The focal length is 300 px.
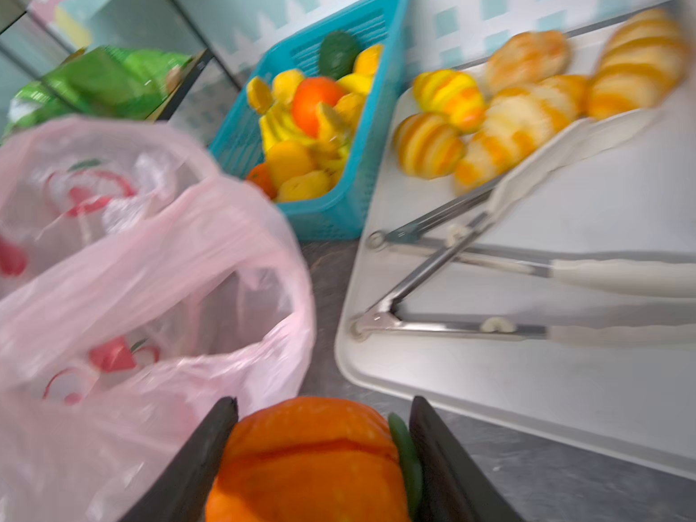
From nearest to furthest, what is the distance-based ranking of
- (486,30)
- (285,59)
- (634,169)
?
(634,169) < (486,30) < (285,59)

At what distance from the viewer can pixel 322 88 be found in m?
0.362

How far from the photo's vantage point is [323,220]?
30.5 cm

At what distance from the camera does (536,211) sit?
27.7 centimetres

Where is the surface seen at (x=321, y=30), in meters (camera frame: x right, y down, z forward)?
(-0.043, -0.337, 0.451)

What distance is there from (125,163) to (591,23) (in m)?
0.544

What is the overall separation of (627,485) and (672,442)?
0.109 ft

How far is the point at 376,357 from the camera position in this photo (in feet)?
0.901

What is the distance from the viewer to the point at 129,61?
350 millimetres

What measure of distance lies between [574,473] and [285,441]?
0.211 m

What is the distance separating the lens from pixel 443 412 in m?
0.239

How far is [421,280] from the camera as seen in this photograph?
0.271 m

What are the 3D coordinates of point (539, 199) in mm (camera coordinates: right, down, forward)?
(169, -52, 281)

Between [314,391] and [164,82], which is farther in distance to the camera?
[164,82]

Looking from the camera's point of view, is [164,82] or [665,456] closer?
[665,456]

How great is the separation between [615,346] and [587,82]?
9.14 inches

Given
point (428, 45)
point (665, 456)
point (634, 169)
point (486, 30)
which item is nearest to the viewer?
point (665, 456)

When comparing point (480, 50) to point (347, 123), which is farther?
point (480, 50)

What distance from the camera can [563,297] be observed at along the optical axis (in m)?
0.237

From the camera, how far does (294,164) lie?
34.7cm

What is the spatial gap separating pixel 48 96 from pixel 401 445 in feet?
1.412

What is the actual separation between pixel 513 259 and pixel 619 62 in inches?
7.67

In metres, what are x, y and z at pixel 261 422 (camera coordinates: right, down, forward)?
(-0.022, 0.039, 0.077)
